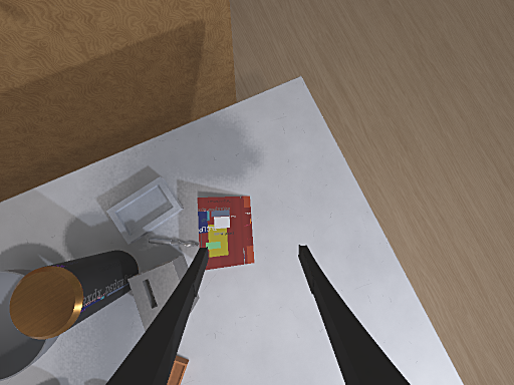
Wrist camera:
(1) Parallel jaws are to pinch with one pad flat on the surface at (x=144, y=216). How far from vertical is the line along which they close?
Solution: 0°.
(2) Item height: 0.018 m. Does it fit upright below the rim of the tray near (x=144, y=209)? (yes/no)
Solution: No.
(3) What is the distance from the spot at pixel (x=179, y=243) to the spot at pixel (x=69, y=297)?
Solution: 0.139 m.
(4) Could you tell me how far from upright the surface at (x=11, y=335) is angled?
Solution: 35°.
